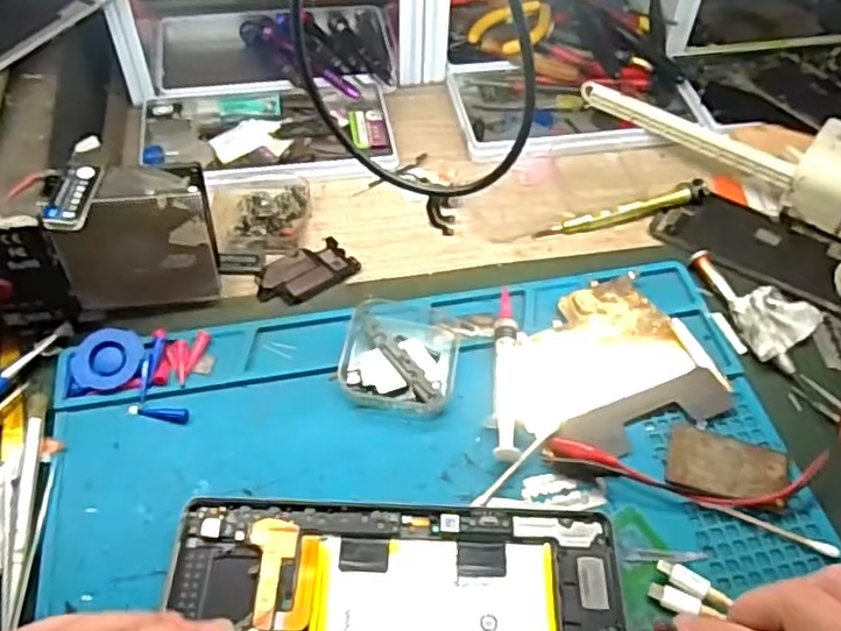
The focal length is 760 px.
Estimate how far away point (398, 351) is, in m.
0.419
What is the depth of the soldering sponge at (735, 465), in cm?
39.8
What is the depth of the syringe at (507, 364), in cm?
42.3
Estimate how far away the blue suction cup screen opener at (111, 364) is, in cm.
41.7
